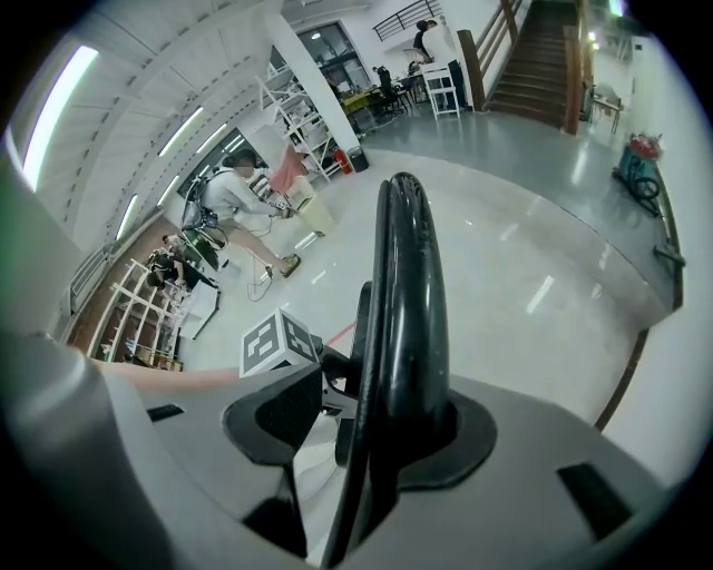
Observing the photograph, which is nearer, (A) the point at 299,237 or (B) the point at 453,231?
(B) the point at 453,231

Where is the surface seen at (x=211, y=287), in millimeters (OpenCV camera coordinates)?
(-2466, 24, 2256)

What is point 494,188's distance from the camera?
1018 millimetres

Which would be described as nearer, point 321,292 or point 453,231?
point 453,231

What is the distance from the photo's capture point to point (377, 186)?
1951 mm

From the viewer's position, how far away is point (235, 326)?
1840 millimetres

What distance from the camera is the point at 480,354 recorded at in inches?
30.97

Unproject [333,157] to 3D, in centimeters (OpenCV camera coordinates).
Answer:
(-47.1, -223.2, 249.8)

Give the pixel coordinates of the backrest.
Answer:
(412, 290)

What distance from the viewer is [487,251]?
3.336ft

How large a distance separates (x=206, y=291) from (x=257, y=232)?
59.88 inches

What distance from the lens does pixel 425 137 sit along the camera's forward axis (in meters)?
1.645

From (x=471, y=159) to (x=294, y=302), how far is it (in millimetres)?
2108

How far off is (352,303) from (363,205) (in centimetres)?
121.7

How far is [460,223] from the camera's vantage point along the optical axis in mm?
1209

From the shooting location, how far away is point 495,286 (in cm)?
90.2

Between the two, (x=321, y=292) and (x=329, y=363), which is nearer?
(x=329, y=363)

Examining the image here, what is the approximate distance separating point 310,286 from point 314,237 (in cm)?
70.2
